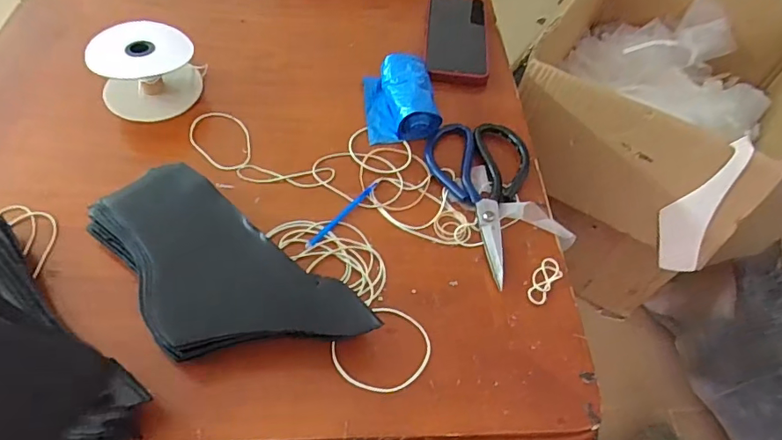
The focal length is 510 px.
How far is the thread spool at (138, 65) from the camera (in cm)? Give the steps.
Edges: (85, 65), (206, 65)
Real span ≈ 13.0 cm
Apparent span = 206 - 85 = 121 px
Depth = focal length · real span / apparent span = 510 · 13.0 / 121 = 54.8 cm
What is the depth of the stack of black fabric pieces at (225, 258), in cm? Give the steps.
Edges: (146, 172), (358, 335)
Real span ≈ 21.4 cm
Apparent span = √((358 - 146)² + (335 - 172)²) = 267 px
Depth = focal length · real span / apparent span = 510 · 21.4 / 267 = 40.9 cm
